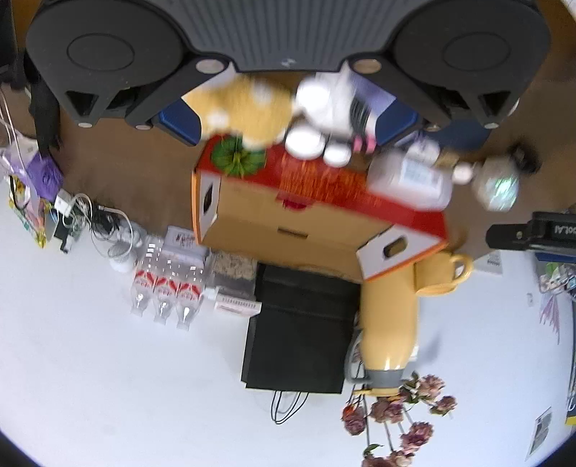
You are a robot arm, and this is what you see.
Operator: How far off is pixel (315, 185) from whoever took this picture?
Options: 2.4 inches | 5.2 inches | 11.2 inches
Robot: 11.2 inches
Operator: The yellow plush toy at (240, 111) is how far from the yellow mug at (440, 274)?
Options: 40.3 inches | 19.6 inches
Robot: 19.6 inches
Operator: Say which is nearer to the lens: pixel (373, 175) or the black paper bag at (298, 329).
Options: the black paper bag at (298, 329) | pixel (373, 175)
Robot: pixel (373, 175)
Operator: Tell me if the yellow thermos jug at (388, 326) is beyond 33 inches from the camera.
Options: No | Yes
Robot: No
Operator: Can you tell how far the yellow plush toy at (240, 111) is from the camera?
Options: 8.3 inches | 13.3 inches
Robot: 8.3 inches
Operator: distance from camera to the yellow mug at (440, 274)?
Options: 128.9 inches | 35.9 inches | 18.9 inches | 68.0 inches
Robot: 18.9 inches
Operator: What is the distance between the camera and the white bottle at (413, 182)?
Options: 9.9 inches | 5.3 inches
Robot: 9.9 inches
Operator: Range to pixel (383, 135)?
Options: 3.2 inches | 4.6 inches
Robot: 4.6 inches
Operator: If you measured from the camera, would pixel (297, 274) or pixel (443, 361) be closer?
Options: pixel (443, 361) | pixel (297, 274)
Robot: pixel (297, 274)
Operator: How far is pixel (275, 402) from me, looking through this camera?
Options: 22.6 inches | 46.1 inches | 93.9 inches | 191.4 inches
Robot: 22.6 inches
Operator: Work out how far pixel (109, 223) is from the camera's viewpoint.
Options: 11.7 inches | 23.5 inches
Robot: 23.5 inches
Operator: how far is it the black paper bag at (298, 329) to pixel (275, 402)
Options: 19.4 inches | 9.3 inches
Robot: 9.3 inches
